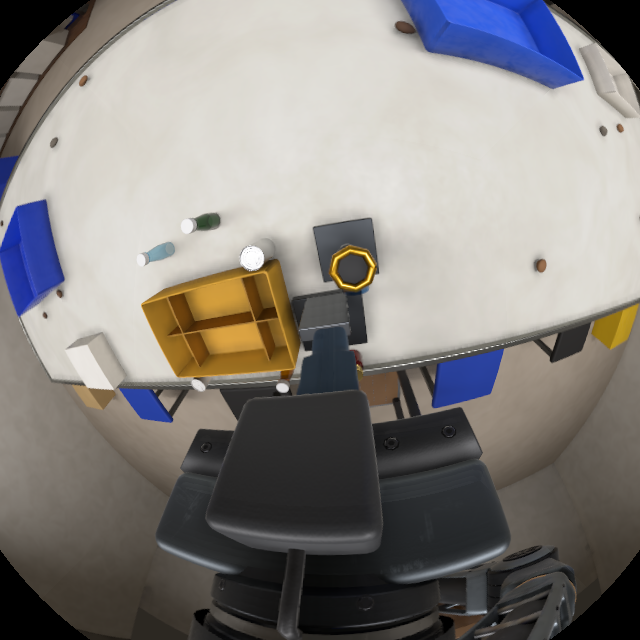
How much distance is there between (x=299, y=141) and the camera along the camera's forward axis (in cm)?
44.5

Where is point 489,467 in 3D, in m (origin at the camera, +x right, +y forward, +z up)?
(2.702, 2.584, -2.352)

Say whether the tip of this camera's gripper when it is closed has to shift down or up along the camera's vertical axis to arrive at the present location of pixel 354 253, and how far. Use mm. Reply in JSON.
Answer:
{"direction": "up", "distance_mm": 124}

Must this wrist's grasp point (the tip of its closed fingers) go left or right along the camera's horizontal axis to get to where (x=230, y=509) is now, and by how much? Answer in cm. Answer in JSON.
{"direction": "left", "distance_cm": 2.4}

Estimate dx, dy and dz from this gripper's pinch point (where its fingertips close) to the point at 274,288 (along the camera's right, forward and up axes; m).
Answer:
(-0.108, 0.353, 0.086)

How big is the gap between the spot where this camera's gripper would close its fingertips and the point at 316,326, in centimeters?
29.4

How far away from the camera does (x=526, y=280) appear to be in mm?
552

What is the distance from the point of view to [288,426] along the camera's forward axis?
0.047 m

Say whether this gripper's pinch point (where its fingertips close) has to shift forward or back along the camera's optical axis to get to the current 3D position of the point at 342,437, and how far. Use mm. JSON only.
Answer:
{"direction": "back", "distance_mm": 115}

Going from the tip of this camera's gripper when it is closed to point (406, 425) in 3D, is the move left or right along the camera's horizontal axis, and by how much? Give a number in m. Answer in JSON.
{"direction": "right", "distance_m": 0.018}

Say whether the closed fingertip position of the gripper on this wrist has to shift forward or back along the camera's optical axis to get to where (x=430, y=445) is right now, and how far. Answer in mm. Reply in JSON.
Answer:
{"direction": "back", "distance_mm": 102}

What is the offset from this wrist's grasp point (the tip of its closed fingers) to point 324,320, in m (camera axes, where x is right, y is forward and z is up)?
(0.000, 0.308, 0.016)

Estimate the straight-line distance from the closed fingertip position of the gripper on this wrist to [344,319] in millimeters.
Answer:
299

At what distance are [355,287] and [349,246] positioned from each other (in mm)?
71

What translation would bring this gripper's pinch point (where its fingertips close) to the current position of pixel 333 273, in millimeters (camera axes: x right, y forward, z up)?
(14, 230, 94)

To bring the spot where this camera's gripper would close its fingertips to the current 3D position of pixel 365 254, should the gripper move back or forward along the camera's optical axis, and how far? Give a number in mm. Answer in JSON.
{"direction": "forward", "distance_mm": 212}

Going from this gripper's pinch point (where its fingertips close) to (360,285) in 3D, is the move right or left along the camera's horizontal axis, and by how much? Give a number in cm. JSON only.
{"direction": "right", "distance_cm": 6.0}

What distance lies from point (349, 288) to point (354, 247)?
2.77 inches

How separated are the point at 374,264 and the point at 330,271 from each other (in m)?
0.074

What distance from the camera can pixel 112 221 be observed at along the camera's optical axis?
528 millimetres
